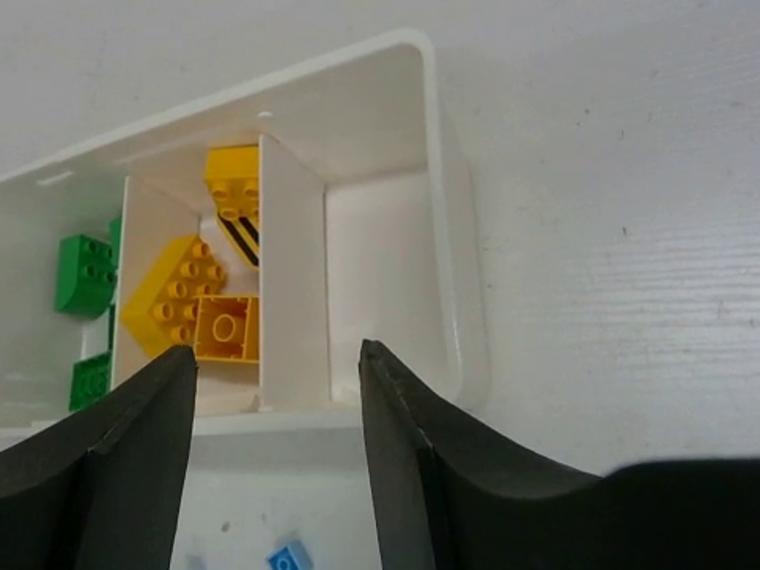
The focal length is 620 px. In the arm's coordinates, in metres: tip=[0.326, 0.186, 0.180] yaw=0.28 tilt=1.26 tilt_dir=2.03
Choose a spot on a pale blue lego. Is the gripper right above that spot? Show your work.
Pale blue lego: pixel (290, 562)
Going straight down, the gripper lands at: (467, 419)
Offset right in the picture ≈ -0.089 m
Offset up in the picture ≈ -0.061 m
Picture right, in the arm's axes = (cos(yaw), sin(yaw)) = (cos(0.28), sin(0.28)) = (0.961, 0.276)
Picture up, in the arm's axes = (-sin(yaw), cos(yaw)) = (-0.276, 0.961)
Move = offset right * picture right + offset up * picture up = -0.089 * (0.961, 0.276) + (-0.061) * (-0.276, 0.961) = (-0.069, -0.083) m
Goal = tip + move = (0.326, 0.186) + (-0.069, -0.083) = (0.257, 0.103) m
Length of the move = sqrt((-0.069)^2 + (-0.083)^2) = 0.108 m
Lined up (within 0.02 m)? 0.108 >= 0.02, so no
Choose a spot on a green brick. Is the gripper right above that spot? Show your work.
Green brick: pixel (84, 292)
Going straight down, the gripper lands at: (467, 419)
Offset right in the picture ≈ -0.221 m
Offset up in the picture ≈ 0.090 m
Picture right, in the arm's axes = (cos(yaw), sin(yaw)) = (cos(0.28), sin(0.28)) = (0.961, 0.276)
Picture up, in the arm's axes = (-sin(yaw), cos(yaw)) = (-0.276, 0.961)
Move = offset right * picture right + offset up * picture up = -0.221 * (0.961, 0.276) + 0.090 * (-0.276, 0.961) = (-0.237, 0.025) m
Goal = tip + move = (0.326, 0.186) + (-0.237, 0.025) = (0.089, 0.211) m
Length of the move = sqrt((-0.237)^2 + 0.025^2) = 0.238 m
Lined up (within 0.02 m)? 0.238 >= 0.02, so no
